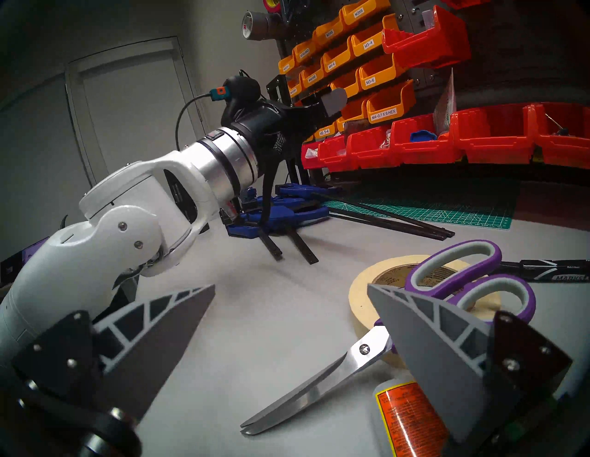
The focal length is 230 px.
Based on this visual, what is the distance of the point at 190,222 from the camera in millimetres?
245

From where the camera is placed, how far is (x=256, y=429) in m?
0.119

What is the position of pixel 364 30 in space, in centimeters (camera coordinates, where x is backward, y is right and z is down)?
(-44.7, 17.0, -45.4)

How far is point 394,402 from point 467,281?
0.285 ft

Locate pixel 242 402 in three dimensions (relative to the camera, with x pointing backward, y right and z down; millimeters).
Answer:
(-141, -34, 123)

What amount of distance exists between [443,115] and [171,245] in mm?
460

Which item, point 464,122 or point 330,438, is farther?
point 464,122

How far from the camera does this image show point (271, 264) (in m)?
0.333

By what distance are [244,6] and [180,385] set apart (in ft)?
5.106

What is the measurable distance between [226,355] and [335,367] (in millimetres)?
106

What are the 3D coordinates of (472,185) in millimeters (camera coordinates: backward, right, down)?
(-426, 384, -86)

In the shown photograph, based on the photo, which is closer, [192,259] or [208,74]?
[192,259]

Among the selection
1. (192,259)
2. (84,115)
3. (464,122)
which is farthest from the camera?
(84,115)

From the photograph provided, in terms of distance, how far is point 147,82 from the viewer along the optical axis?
173.8 cm

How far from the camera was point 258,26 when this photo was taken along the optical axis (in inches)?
23.09

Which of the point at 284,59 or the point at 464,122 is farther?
the point at 284,59

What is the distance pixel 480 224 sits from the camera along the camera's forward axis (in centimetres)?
27.9

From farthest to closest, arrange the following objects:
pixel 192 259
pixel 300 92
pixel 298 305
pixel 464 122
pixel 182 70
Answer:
pixel 182 70 > pixel 300 92 > pixel 192 259 > pixel 464 122 > pixel 298 305

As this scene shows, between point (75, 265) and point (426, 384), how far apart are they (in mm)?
231

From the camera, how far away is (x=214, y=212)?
0.779 feet

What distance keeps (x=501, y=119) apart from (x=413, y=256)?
0.325 m

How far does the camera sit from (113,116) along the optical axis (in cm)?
163.7

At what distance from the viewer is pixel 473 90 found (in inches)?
13.74
